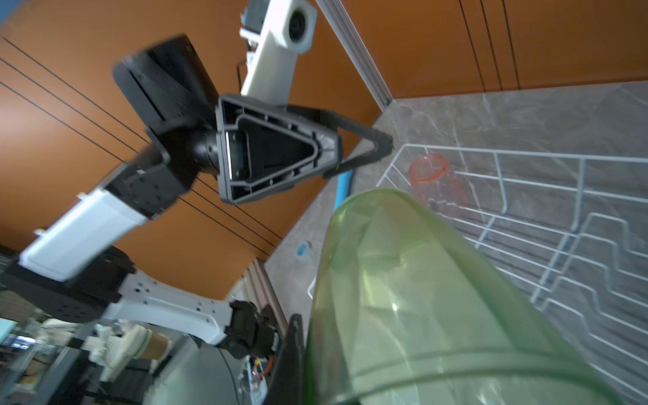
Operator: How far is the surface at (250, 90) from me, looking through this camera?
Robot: 175 mm
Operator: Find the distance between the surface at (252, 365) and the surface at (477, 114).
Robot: 751 mm
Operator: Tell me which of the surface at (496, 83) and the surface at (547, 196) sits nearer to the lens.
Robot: The surface at (547, 196)
